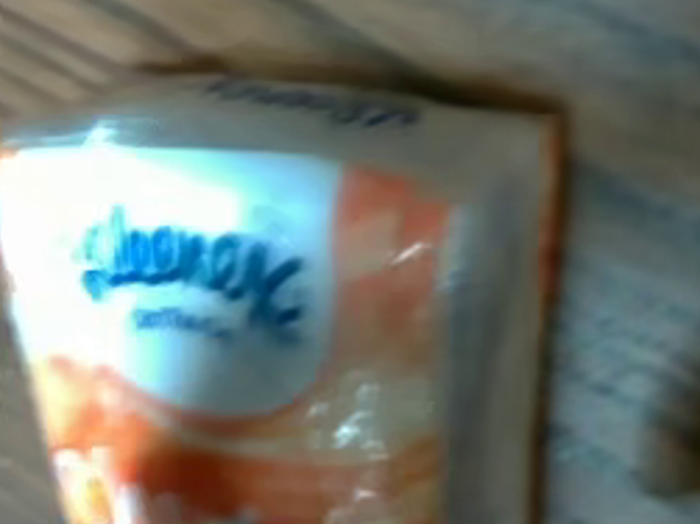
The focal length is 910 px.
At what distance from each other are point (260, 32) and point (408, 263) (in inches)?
1.39

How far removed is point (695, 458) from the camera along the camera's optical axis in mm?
98

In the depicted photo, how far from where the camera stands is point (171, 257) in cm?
8.1

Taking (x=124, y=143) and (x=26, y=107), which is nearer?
(x=124, y=143)

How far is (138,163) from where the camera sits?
0.262 feet

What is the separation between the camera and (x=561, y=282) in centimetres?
9.5

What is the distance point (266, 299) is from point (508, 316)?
24 millimetres

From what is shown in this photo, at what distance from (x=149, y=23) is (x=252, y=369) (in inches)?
1.71

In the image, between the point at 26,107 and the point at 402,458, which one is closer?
the point at 402,458

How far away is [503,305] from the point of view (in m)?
0.086

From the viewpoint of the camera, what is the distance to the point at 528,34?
0.277ft

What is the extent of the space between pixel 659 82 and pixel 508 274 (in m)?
0.022

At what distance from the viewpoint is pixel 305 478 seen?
0.085m

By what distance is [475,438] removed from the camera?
8.8 centimetres

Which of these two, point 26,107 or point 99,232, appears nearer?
point 99,232

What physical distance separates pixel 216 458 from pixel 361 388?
18 millimetres

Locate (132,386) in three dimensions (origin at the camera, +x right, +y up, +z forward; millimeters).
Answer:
(-21, -12, 90)

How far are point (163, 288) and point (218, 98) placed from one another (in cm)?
2.1

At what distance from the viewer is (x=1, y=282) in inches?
5.21

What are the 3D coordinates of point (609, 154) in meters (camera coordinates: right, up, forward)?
(0.025, 0.010, 0.086)

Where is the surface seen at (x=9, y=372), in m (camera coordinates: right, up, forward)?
(-0.053, -0.017, 0.141)
